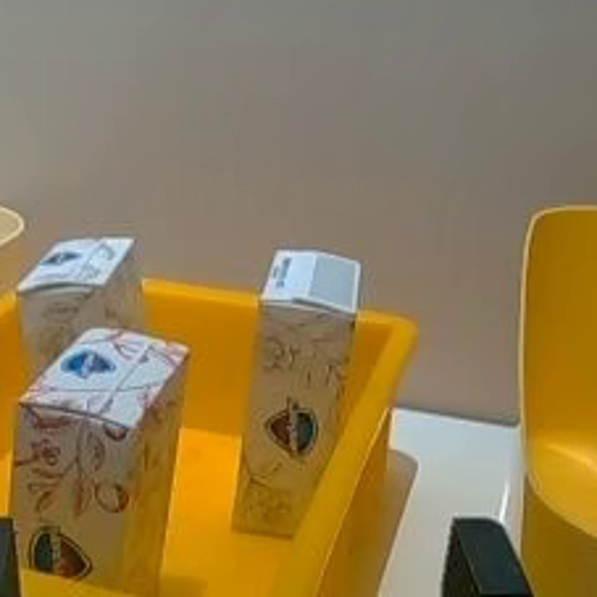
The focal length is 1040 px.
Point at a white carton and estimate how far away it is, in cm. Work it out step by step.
Position in the image: (309, 303)
Endpoints: (279, 535), (315, 253)
Apparent size = √((315 - 279)² + (535 - 253)²) = 284 px
True size ≈ 11.1 cm
Depth = focal length · true size / apparent size = 1040 · 11.1 / 284 = 40.6 cm
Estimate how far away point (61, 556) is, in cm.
30.3
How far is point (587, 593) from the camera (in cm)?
21.0
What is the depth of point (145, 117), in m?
0.530
